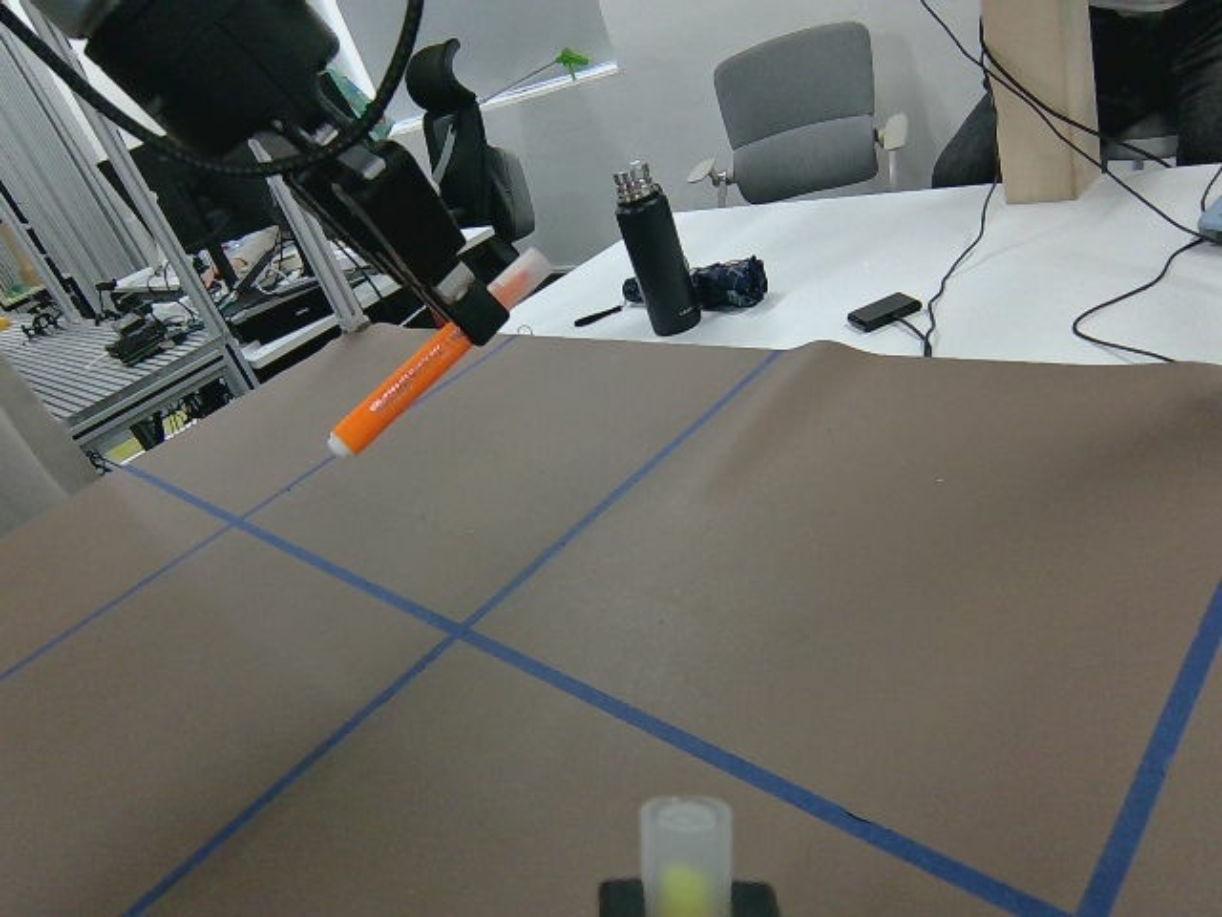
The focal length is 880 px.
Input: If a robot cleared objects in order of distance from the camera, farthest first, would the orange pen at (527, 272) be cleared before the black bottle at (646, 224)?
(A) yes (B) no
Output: B
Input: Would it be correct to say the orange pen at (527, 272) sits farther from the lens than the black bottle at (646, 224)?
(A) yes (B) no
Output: B
